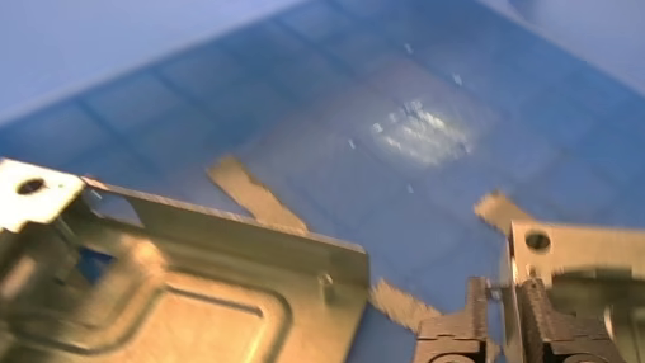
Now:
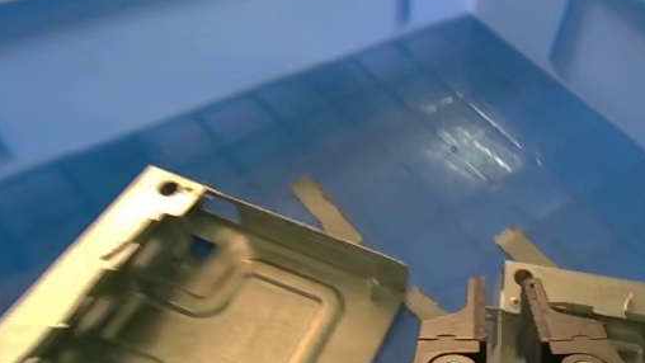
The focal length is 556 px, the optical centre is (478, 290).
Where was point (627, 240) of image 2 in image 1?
[631, 195]
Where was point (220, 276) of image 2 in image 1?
[121, 296]
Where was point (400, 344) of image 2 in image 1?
[370, 356]
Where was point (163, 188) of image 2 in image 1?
[23, 187]
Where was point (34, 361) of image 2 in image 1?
out of view
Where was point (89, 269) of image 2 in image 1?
out of view
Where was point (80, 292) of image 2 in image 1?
out of view
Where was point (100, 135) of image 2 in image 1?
out of view
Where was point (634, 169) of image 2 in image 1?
[624, 114]
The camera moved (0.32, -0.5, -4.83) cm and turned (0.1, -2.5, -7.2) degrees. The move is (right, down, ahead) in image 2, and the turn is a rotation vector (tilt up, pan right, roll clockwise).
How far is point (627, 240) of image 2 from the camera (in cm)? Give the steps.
Match in image 1: (631, 195)
Lens distortion: small
With the camera's turn undone = (631, 195) rotated by (-0.1, 2.5, 7.2) degrees = (668, 216)
Parallax in x = 668 - 627 = 41 px
Pixels from centre = 668 - 478 = 190 px
Depth = (focal length * move right - pixels from centre * move ahead) / parallax = (556 * 0.32 - 190 * (-4.83)) / 41 = (177.92 - (-917.7)) / 41 = 1095.62 / 41 = 26.7 cm
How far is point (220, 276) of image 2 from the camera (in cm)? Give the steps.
Match in image 1: (121, 296)
Lens distortion: small
With the camera's turn undone = (121, 296) rotated by (-0.1, 2.5, 7.2) degrees = (156, 255)
Parallax in x = 156 - 220 = -64 px
Pixels from centre = 156 - 478 = -322 px
Depth = (focal length * move right - pixels from centre * move ahead) / parallax = (556 * 0.32 - (-322) * (-4.83)) / (-64) = (177.92 - 1555.26) / (-64) = -1377.34 / (-64) = 21.5 cm
